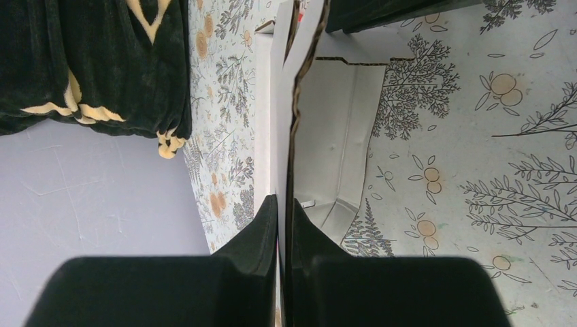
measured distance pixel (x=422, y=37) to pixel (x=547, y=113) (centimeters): 7.3
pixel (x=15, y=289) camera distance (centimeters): 49.1
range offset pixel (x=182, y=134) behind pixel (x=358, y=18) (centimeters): 42.6
